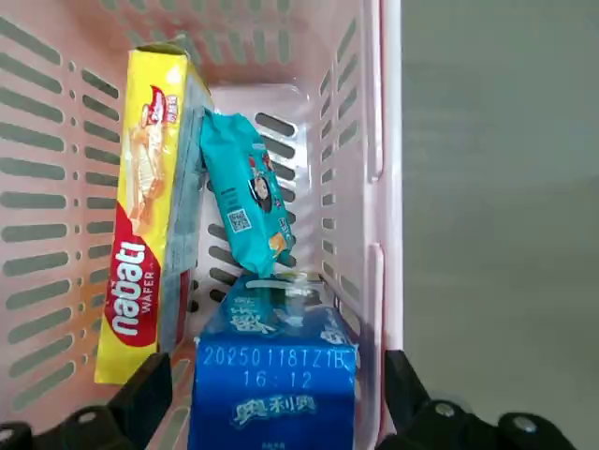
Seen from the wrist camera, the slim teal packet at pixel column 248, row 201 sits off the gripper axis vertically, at 6 cm up.
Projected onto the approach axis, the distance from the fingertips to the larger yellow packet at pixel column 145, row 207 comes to 6 cm.
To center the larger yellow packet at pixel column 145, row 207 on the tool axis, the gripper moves 8 cm left and 6 cm up.
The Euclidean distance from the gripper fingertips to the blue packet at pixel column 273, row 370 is 3 cm.
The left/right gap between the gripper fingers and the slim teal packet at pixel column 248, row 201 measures 3 cm left.
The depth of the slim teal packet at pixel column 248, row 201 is 25 cm.
